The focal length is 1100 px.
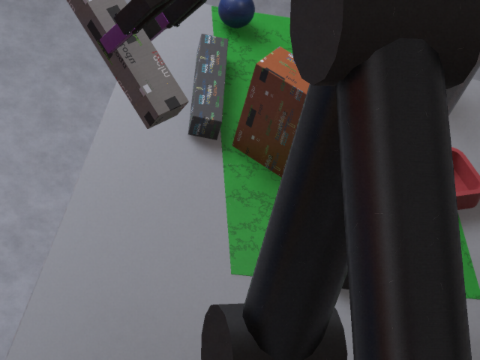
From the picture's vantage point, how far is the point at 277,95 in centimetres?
147.9

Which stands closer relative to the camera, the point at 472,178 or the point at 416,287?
the point at 416,287

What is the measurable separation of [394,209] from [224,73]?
2.904 ft

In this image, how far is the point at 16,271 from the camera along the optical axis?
2501mm

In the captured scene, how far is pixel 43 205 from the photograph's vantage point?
266.8 centimetres

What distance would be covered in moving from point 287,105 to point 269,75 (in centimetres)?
4.7

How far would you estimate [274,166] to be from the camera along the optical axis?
1544mm

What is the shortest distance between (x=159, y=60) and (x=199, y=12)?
1.999 feet

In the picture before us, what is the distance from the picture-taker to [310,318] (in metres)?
1.009

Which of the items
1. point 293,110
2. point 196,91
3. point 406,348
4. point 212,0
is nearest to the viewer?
point 406,348

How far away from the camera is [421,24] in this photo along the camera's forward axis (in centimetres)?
80.8

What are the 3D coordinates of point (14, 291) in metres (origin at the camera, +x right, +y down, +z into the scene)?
(-0.502, 0.248, 2.460)

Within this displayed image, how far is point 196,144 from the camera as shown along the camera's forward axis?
156.0 cm

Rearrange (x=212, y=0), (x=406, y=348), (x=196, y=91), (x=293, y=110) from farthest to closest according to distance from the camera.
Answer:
(x=212, y=0)
(x=196, y=91)
(x=293, y=110)
(x=406, y=348)

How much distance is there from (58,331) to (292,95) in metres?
0.444

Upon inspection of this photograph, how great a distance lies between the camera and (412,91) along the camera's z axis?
2.617 ft

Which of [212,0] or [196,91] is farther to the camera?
[212,0]

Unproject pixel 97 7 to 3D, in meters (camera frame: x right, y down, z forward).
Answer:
(-0.155, -0.187, 1.195)

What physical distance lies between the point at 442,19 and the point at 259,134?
2.400ft

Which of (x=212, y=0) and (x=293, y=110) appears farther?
(x=212, y=0)

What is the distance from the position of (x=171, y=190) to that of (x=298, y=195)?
0.567 meters

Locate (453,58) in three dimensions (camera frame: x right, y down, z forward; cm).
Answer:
(16.0, -9.2, 82.9)

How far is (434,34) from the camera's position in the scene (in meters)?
0.813
